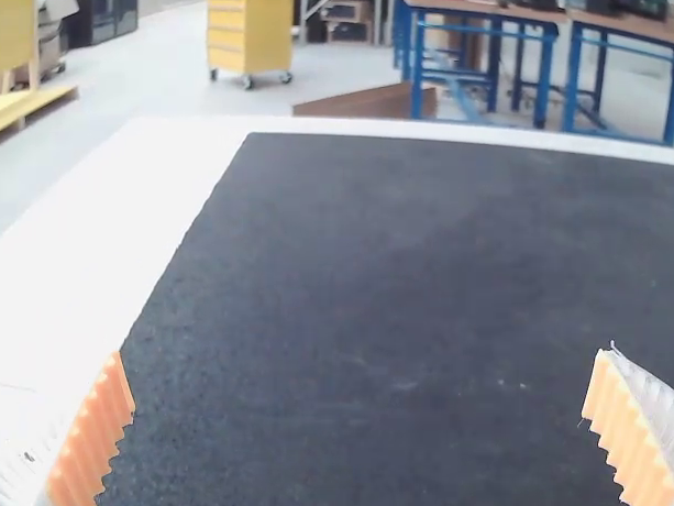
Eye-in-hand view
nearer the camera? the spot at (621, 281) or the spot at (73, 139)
The spot at (621, 281) is nearer the lens.
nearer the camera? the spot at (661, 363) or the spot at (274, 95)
The spot at (661, 363) is nearer the lens.
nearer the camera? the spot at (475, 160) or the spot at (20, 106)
The spot at (475, 160) is nearer the lens.
